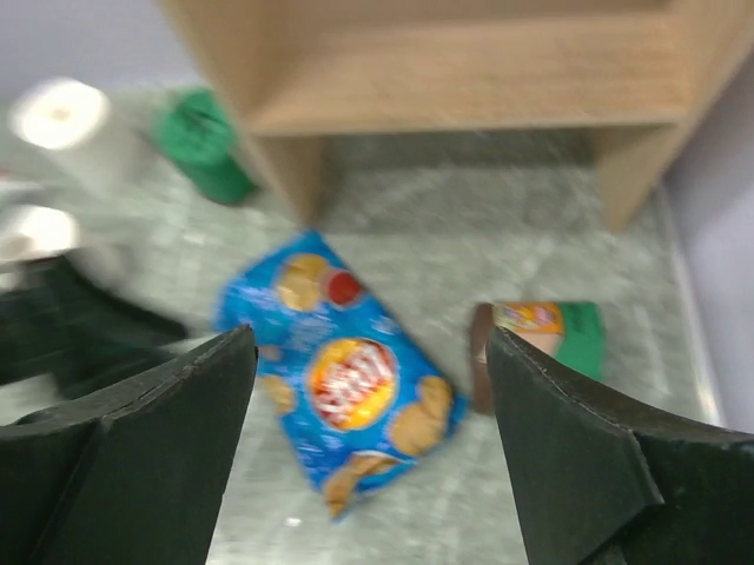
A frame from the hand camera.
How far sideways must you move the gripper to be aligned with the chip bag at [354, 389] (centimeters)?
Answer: left: 3.0 cm
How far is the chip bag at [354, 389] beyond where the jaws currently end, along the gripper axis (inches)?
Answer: 5.7 in
